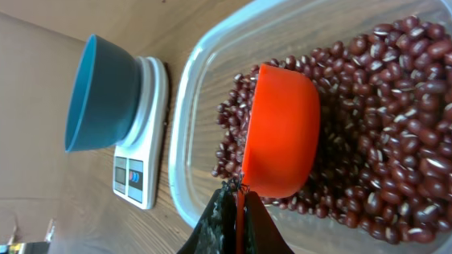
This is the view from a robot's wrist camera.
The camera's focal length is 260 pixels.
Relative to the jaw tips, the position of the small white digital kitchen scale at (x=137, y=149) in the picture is higher.
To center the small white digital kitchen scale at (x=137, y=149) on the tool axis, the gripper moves 0.151 metres to the left and 0.135 metres down.
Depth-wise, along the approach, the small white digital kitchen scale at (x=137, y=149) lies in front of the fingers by 0.236 metres.
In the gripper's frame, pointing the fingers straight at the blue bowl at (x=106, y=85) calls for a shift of 0.165 metres to the left and 0.034 metres down.
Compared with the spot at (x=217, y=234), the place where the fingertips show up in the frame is higher.
